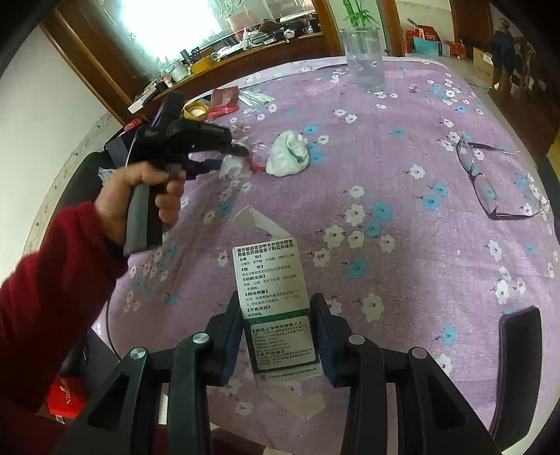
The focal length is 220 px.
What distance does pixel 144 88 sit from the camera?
36.89 inches

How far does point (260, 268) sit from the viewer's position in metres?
0.109

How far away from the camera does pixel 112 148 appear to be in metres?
0.972

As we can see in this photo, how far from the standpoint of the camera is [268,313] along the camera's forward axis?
0.334 ft

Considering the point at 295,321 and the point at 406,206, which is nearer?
the point at 295,321

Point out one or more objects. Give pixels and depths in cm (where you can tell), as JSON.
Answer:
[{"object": "dark phone", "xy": [518, 336]}, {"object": "bag", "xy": [232, 165], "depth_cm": 32.1}, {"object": "clear glass", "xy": [363, 60]}, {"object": "wad", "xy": [288, 155], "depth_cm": 27.3}]

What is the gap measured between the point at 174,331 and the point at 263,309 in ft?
0.709

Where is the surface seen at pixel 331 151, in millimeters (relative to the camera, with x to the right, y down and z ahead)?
(83, -136, 297)

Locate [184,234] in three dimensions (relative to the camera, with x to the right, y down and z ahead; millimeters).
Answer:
(-149, -12, 326)

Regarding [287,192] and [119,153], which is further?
[119,153]

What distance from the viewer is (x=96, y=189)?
3.373 feet

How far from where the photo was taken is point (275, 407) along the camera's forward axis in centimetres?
16.4

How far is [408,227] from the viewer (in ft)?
0.678

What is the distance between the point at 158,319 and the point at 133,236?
153 mm

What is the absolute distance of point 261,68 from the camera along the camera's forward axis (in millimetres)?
666

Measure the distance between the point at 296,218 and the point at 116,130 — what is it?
1.906 metres

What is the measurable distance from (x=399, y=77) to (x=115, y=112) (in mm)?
1720

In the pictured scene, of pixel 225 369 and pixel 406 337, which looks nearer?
pixel 225 369
